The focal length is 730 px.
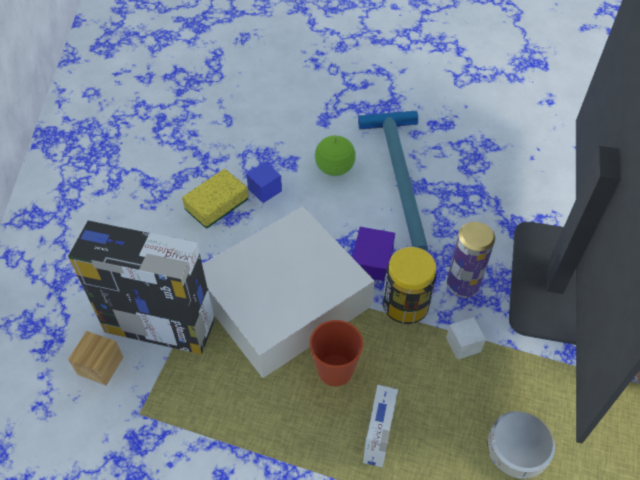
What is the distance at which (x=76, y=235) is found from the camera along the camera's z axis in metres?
1.218

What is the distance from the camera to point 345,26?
1.550m

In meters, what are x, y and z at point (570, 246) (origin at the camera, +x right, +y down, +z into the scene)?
(0.359, 0.009, 1.043)

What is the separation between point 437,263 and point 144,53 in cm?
76.2

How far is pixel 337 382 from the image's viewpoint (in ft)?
3.406

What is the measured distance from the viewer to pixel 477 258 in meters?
1.054

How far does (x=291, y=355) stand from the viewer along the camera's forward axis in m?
1.070

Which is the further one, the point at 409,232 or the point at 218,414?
the point at 409,232

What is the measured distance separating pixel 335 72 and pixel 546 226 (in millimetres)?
528

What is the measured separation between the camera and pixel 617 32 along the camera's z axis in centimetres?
107.2

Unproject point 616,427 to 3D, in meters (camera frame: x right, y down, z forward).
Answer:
(0.414, 0.262, 1.017)

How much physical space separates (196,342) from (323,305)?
0.192m

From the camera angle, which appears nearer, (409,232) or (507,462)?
(507,462)

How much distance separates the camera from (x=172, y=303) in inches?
38.52

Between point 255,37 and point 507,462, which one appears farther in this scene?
point 255,37

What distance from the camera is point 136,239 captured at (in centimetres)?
95.9

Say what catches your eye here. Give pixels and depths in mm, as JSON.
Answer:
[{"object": "hammer", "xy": [399, 166], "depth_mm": 1277}, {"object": "sponge", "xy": [215, 198], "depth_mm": 1222}]

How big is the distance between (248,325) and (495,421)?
0.365m
